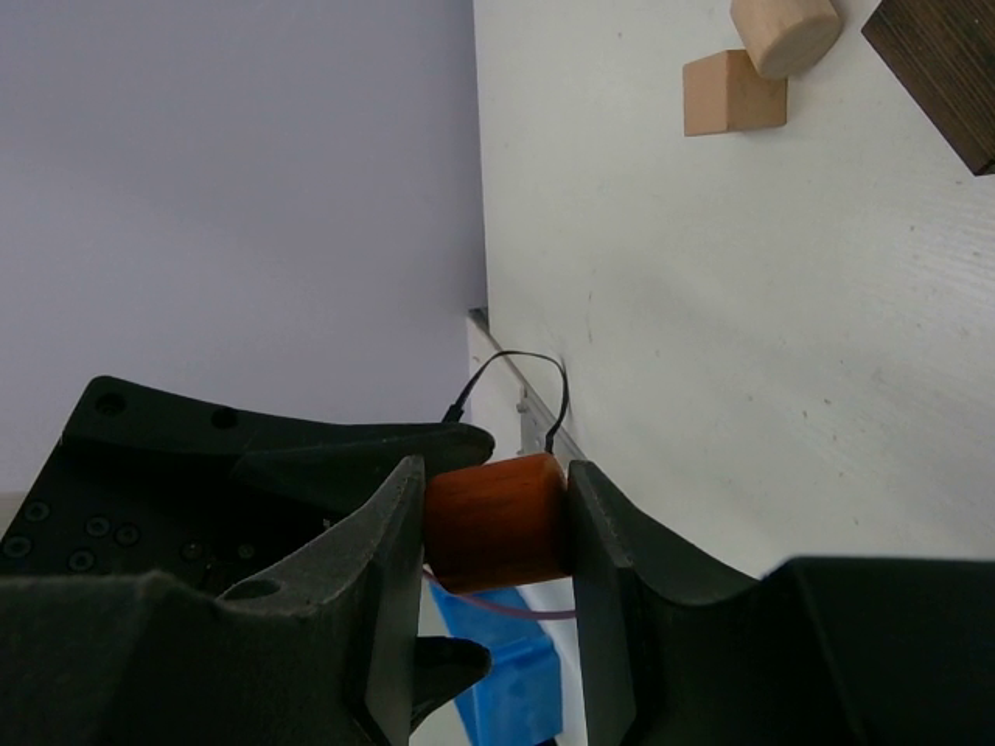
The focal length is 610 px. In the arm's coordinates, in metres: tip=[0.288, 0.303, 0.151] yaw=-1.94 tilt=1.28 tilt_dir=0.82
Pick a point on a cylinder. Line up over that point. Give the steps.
Cylinder: at (495, 516)
Going straight down, the gripper lands at: (980, 363)
Error right in the picture ≈ 0.020 m (measured in the arm's xy plane; from this camera angle, the point appears left of the landing spot)
Error up in the picture ≈ 0.000 m
Picture right, in the arm's axes = (cos(yaw), sin(yaw)) = (cos(-1.94), sin(-1.94)) = (-0.361, -0.933)
Picture up, in the arm's axes = (-sin(yaw), cos(yaw)) = (0.933, -0.361)
Move = error right · picture right + error up · picture up = 0.020 · (-0.361, -0.933) + 0.000 · (0.933, -0.361) = (-0.007, -0.019) m
New position = tip + move = (0.288, 0.303) + (-0.007, -0.019) = (0.281, 0.284) m
Length of the move = √((-0.007)² + (-0.019)²) = 0.02025 m
Lined up already (within 0.02 m)? 0.02025 ≥ 0.02, so no
